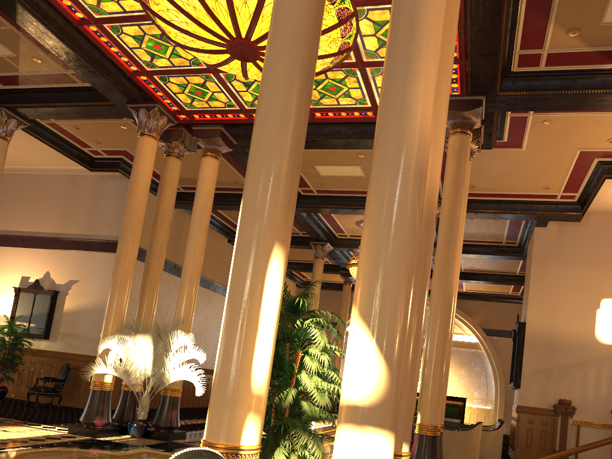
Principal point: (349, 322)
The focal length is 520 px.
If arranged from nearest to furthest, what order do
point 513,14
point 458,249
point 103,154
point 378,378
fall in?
point 378,378, point 513,14, point 458,249, point 103,154

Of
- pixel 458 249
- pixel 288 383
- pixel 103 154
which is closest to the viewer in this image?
pixel 288 383

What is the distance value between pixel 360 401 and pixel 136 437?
7.36m

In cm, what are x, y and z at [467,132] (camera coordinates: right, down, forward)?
(181, -291, 798)

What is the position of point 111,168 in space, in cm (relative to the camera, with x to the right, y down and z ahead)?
(-591, -383, 1293)

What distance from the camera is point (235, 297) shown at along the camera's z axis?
3161 millimetres

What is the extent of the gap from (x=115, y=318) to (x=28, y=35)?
4.67 m

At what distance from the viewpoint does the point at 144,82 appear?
361 inches

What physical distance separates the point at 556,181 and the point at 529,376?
4.67m

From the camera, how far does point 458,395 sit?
78.6ft

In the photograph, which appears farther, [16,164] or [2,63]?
[16,164]

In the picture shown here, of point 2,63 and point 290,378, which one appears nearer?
point 290,378

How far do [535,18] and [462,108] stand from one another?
5.14 ft

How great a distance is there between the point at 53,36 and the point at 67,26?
259 millimetres

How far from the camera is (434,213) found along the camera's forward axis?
12.9 feet

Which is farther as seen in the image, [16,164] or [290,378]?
[16,164]

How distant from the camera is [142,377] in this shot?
9.76m

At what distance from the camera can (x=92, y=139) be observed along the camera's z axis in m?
11.9

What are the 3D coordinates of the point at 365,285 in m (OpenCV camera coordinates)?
(0.10, -0.21, 3.00)

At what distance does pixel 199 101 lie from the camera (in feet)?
31.5

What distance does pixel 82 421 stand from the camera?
28.5ft

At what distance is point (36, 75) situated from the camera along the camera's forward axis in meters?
9.39

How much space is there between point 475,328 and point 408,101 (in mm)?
21732
